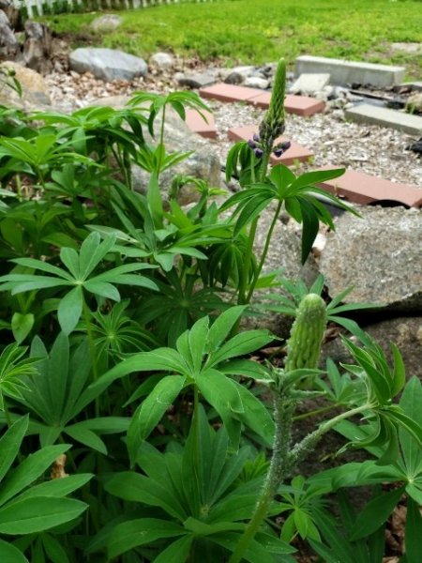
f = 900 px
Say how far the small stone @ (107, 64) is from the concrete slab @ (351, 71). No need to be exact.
1.0 m.

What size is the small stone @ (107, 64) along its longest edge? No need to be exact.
0.3 m.

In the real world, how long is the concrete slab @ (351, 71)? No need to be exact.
0.5 m.

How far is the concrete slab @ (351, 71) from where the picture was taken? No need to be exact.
3.7 m.

